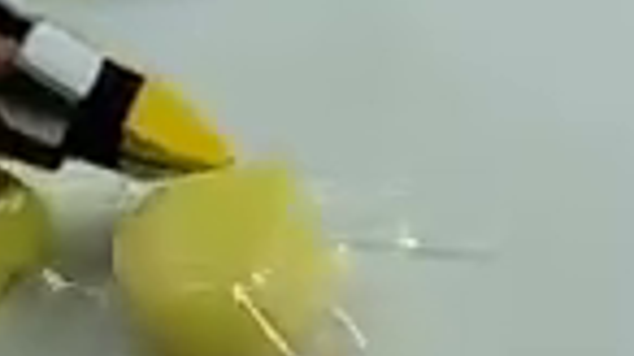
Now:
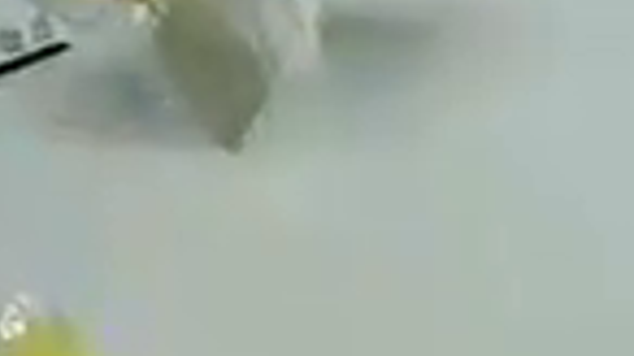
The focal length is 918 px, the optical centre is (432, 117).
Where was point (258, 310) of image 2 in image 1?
hidden
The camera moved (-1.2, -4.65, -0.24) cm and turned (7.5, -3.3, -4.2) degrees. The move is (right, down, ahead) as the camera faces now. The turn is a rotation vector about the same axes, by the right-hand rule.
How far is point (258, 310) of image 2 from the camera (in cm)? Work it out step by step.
Same point in image 1: hidden, so can't triangulate
Estimated depth ~ 49.0 cm
